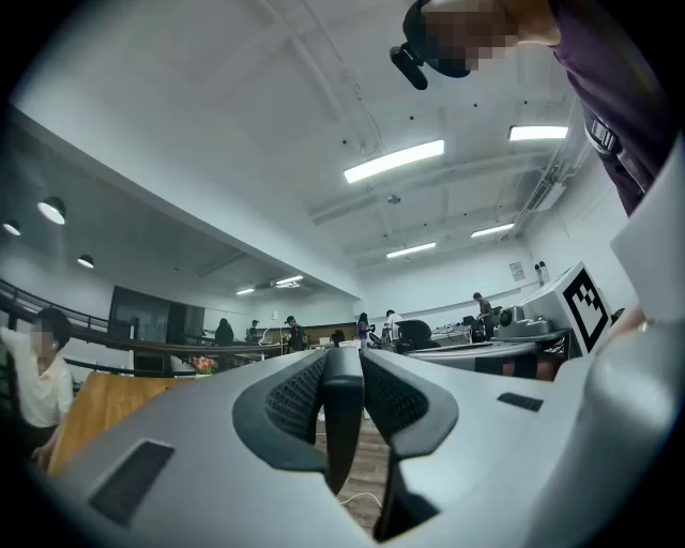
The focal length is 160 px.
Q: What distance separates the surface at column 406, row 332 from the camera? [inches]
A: The depth is 48 inches.
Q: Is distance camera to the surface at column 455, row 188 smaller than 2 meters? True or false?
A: false
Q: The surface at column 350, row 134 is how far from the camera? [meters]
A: That's 2.14 meters.
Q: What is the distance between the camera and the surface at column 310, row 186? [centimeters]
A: Its depth is about 302 centimeters.
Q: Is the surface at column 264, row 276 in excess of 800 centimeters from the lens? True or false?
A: false
